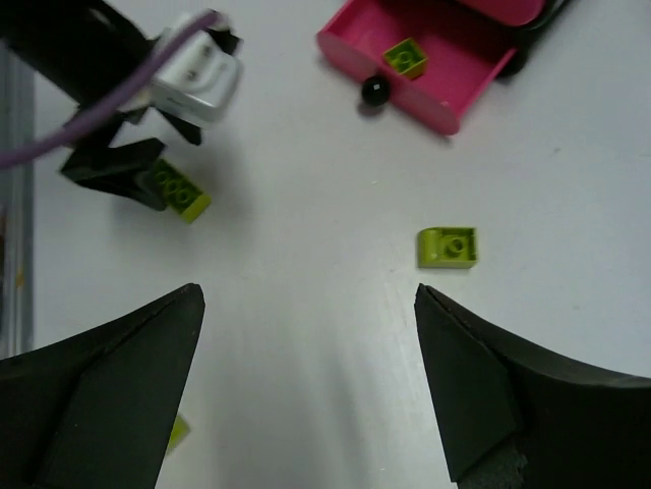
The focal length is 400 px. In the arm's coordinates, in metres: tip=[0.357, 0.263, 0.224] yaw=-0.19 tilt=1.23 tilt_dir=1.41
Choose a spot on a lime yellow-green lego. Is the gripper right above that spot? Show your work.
Lime yellow-green lego: at (405, 56)
Where the gripper would land: (335, 351)
Error right in the picture ≈ 0.073 m
Error up in the picture ≈ 0.284 m
Picture right, in the arm's axes = (cos(yaw), sin(yaw)) = (cos(-0.19), sin(-0.19)) = (0.982, -0.189)
Picture up, in the arm's axes = (-sin(yaw), cos(yaw)) = (0.189, 0.982)
Move = error right × picture right + error up × picture up = 0.073 × (0.982, -0.189) + 0.284 × (0.189, 0.982) = (0.125, 0.265) m
Target = tip + move = (0.357, 0.263) + (0.125, 0.265) = (0.482, 0.528) m
Length of the move = √(0.125² + 0.265²) = 0.293 m
Lined up (within 0.02 m)? 0.293 ≥ 0.02, so no
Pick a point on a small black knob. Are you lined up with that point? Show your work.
Small black knob: at (376, 89)
Where the gripper would land: (335, 351)
Error right in the picture ≈ 0.042 m
Error up in the picture ≈ 0.242 m
Picture right, in the arm's axes = (cos(yaw), sin(yaw)) = (cos(-0.19), sin(-0.19)) = (0.982, -0.189)
Picture up, in the arm's axes = (-sin(yaw), cos(yaw)) = (0.189, 0.982)
Move = error right × picture right + error up × picture up = 0.042 × (0.982, -0.189) + 0.242 × (0.189, 0.982) = (0.087, 0.230) m
Target = tip + move = (0.357, 0.263) + (0.087, 0.230) = (0.444, 0.493) m
Length of the move = √(0.087² + 0.230²) = 0.246 m
Lined up (within 0.02 m)? 0.246 ≥ 0.02, so no
